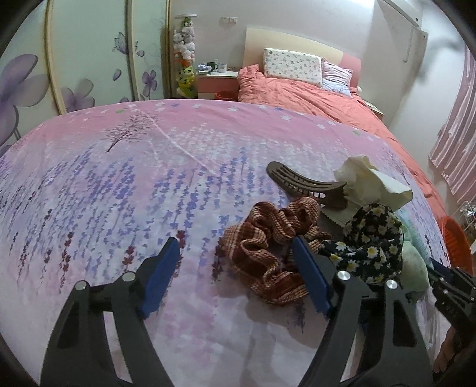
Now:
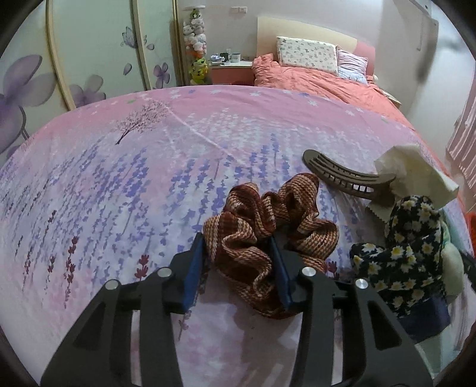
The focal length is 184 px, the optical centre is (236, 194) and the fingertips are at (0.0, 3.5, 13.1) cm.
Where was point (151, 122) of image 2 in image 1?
[138, 133]
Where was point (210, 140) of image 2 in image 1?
[188, 152]
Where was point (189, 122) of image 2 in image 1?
[171, 135]
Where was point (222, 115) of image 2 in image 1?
[200, 129]
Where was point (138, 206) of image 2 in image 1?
[126, 207]
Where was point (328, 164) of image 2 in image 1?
[290, 174]
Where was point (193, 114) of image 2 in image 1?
[175, 128]
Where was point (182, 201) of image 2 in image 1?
[162, 204]
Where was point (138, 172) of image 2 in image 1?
[126, 178]
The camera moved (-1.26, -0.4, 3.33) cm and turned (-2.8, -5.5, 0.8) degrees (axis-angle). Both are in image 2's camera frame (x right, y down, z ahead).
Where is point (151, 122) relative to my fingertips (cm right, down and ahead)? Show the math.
Same point in image 1: (138, 133)
Lens distortion: too large to triangulate
Depth by eye ≈ 24.0 cm
Right of the camera ≈ -12.9 cm
Down from the camera ≈ -10.9 cm
From the fingertips = (right, down, depth) - fingertips = (-12.9, -10.9, 24.0) - (0.0, 3.5, 13.1) = (-12.9, -14.4, 10.9) cm
Would closing now pinch that exact spot? no
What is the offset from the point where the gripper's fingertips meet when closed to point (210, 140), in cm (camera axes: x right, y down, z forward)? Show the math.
Same point in image 1: (188, 152)
Lens distortion: small
Without the rotation = (188, 152) rotated by (2.8, 5.5, -0.8) degrees = (205, 144)
Shift in x = 205 - 210 = -5 px, too small to triangulate
Depth by eye ≈ 20.5 cm
Right of the camera ≈ -3.1 cm
Down from the camera ≈ -6.3 cm
From the fingertips = (right, down, depth) - fingertips = (-3.1, -6.3, 20.5) - (0.0, 3.5, 13.1) = (-3.1, -9.8, 7.4) cm
Would closing now pinch that exact spot? no
